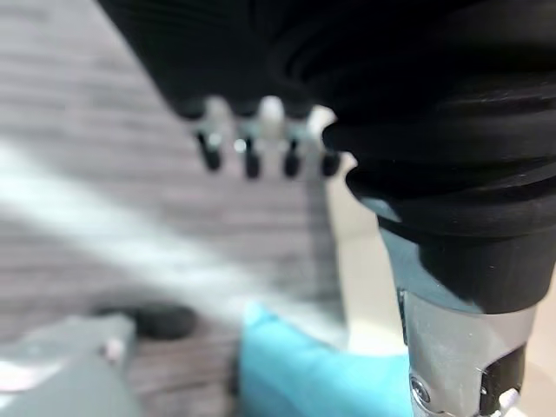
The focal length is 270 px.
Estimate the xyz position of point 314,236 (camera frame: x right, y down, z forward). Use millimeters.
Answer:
(80, 34, 723)

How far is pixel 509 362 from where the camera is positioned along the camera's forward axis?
0.316ft

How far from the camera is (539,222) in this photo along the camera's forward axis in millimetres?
67

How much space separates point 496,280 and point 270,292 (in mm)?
597

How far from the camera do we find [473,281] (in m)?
0.085

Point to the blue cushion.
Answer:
(313, 370)

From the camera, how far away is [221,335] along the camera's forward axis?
608 millimetres

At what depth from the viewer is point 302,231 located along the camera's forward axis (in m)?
0.714

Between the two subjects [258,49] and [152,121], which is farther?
[152,121]

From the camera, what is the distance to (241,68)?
0.084m

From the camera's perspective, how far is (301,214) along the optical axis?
0.723m

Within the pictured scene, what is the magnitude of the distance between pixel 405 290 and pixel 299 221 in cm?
61.4

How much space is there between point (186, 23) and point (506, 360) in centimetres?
14.5

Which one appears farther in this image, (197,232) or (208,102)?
(197,232)

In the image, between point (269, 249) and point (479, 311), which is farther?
point (269, 249)

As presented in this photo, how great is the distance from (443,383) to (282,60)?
13.0 centimetres

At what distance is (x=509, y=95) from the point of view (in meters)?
0.055

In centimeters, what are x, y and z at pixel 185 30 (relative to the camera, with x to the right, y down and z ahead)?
(-2.5, -5.0, 7.0)
